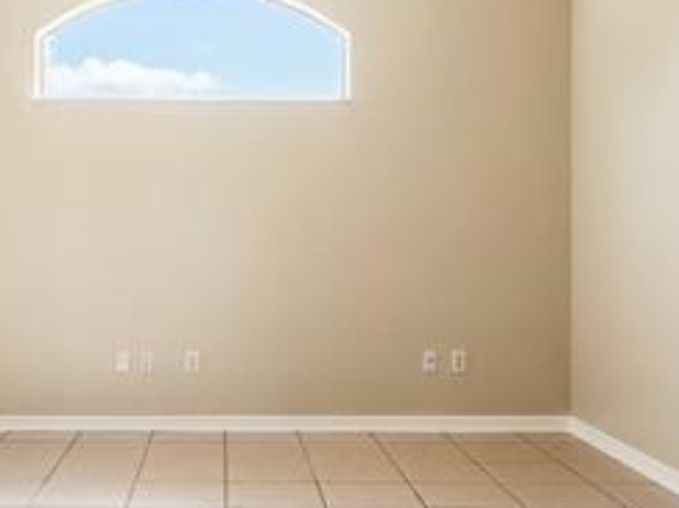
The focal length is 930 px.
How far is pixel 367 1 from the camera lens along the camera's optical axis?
5.48m

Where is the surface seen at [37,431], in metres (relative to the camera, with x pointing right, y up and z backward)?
(-1.75, -1.03, -5.19)

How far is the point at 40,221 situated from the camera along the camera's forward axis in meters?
5.23

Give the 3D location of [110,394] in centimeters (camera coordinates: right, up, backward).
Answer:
(-135, -83, -532)

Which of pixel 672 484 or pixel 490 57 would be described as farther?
pixel 490 57

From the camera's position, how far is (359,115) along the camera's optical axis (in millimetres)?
5493

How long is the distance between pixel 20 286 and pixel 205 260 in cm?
109

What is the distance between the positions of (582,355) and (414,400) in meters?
0.97

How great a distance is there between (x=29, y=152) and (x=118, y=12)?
1002mm

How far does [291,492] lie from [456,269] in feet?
6.25

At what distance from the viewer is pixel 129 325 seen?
532 cm

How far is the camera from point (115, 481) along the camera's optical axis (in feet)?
14.0

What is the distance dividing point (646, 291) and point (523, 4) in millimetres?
1889

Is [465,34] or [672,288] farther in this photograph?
[465,34]

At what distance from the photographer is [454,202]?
5576 mm

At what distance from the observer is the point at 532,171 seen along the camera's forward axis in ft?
18.5

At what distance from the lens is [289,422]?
5.46m

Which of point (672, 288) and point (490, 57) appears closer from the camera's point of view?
point (672, 288)

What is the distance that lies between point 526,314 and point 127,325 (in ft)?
7.66

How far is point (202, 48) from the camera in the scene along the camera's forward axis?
5418 millimetres

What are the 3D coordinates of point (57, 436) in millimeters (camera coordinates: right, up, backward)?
(-1600, -1035, -5092)
